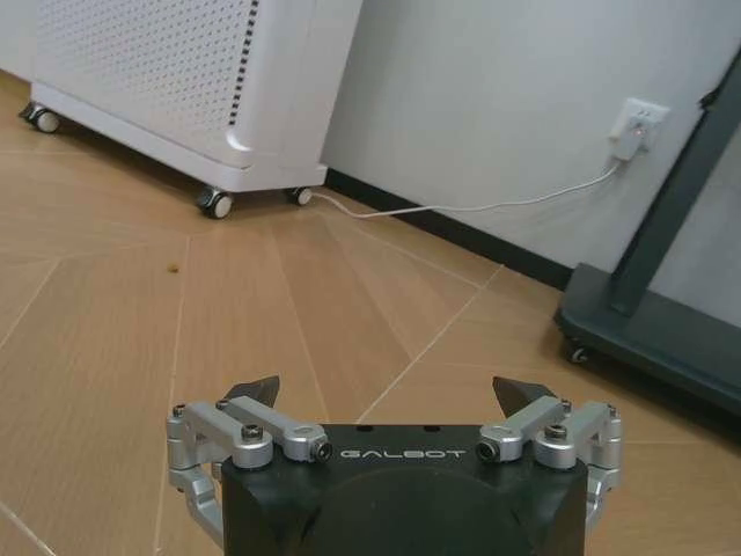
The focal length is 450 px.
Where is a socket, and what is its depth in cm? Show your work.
Pixel: (650, 115)
Opposite edges: (620, 114), (657, 132)
Size in the image = sqrt((657 - 620)^2 + (132 - 114)^2) = 41 px
Actual size: about 8.2 cm
Depth = focal length * actual size / size in the image = 450 * 8.2 / 41 = 90.0 cm
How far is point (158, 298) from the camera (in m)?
0.530
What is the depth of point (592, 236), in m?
1.022
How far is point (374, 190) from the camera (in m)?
1.237
